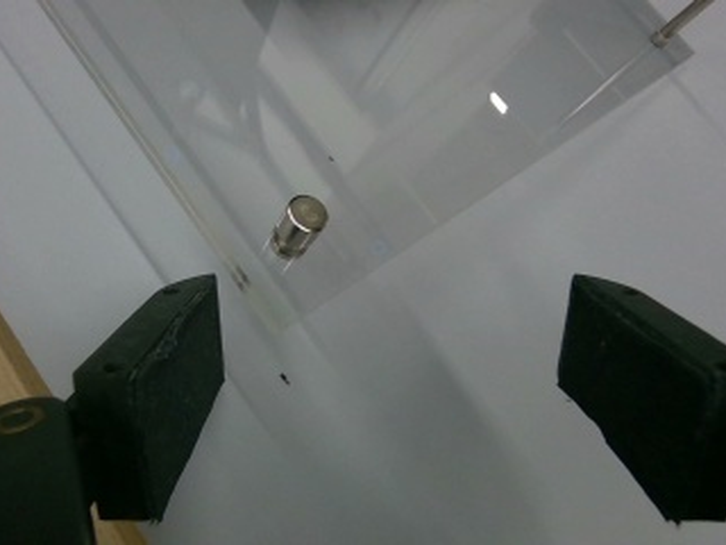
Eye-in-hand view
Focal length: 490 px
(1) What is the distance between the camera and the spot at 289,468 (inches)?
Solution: Maybe 4.7 inches.
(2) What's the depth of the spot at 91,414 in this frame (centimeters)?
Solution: Roughly 6.3 centimeters from the viewpoint.
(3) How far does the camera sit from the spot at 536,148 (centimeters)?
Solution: Maybe 17.9 centimeters.
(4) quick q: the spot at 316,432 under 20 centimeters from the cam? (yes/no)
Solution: yes
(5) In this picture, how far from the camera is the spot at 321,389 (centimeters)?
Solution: Close to 12.7 centimeters.
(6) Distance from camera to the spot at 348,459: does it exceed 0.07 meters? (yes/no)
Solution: yes
